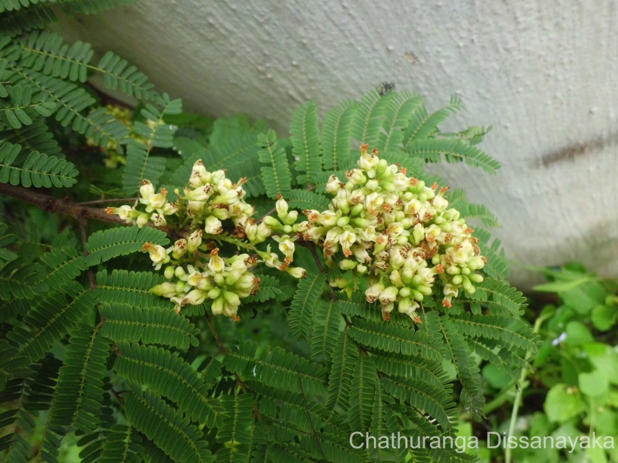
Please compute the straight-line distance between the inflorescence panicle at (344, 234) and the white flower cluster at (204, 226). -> 57 mm
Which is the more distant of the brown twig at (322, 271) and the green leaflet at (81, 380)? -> The brown twig
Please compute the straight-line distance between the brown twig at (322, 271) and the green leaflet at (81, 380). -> 97 mm
